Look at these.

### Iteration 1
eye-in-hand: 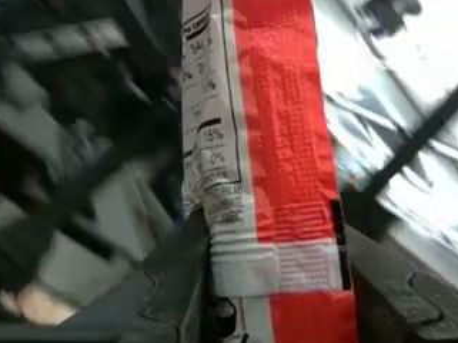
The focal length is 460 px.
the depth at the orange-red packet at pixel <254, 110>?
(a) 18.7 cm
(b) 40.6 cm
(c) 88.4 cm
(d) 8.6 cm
(d) 8.6 cm
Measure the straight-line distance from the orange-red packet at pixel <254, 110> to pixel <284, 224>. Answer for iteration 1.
2.2 cm.

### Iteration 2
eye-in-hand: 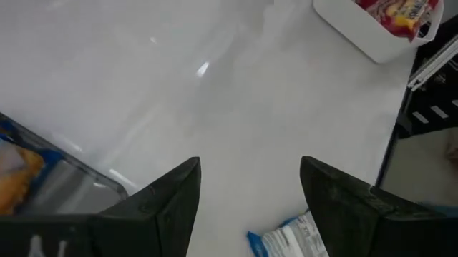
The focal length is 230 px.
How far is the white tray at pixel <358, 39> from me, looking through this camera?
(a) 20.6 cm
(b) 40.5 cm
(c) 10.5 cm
(b) 40.5 cm
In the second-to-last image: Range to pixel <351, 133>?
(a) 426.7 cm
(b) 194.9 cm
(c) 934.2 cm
(a) 426.7 cm
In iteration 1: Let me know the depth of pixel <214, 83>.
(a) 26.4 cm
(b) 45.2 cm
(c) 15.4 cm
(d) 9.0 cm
(d) 9.0 cm
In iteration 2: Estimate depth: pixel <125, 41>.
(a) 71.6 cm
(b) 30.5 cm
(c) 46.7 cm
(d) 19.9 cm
(b) 30.5 cm
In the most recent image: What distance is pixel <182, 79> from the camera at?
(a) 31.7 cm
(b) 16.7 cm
(a) 31.7 cm
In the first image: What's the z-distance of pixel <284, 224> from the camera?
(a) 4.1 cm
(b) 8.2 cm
(b) 8.2 cm
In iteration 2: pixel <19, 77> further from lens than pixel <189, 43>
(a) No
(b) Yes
(a) No
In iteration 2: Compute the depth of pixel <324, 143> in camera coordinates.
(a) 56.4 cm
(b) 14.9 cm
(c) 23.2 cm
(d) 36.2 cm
(d) 36.2 cm
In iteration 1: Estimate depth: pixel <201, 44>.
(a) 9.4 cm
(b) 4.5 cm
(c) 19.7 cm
(a) 9.4 cm
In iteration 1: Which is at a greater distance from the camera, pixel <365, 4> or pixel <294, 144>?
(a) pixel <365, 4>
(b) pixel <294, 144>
(a) pixel <365, 4>
